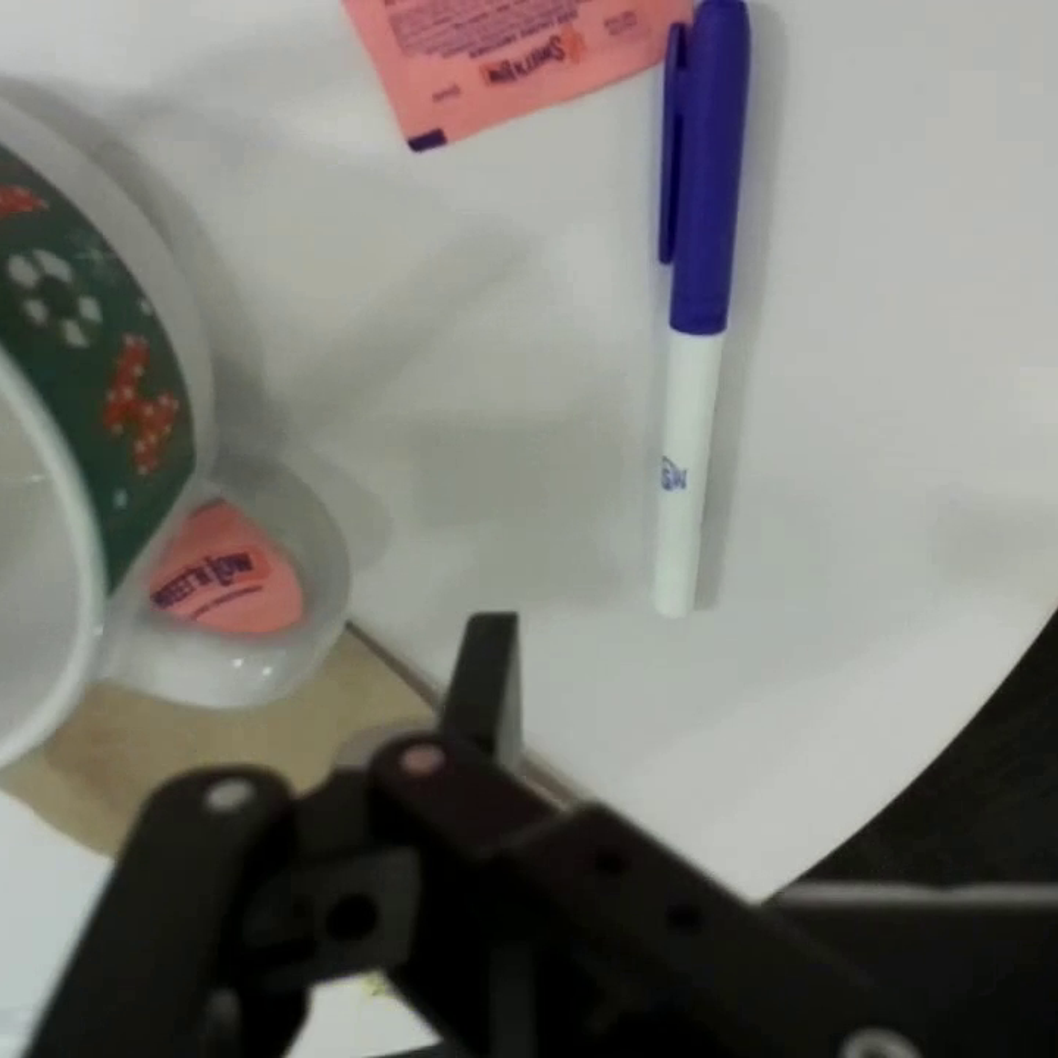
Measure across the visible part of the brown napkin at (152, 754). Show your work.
Real size ≈ 11.1 cm
Edges: (20, 799), (396, 673)
Size in the image = √((396 - 20)² + (799 - 673)²) = 397 px
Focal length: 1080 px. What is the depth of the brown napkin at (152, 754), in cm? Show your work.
Distance = focal length × real size / size in the image = 1080 × 11.1 / 397 = 30.2 cm
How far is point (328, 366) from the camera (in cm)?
24.3
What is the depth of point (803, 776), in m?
0.303
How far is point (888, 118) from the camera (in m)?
0.215
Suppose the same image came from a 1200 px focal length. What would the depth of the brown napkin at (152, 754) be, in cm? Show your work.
Distance = focal length × real size / size in the image = 1200 × 11.1 / 397 = 33.6 cm
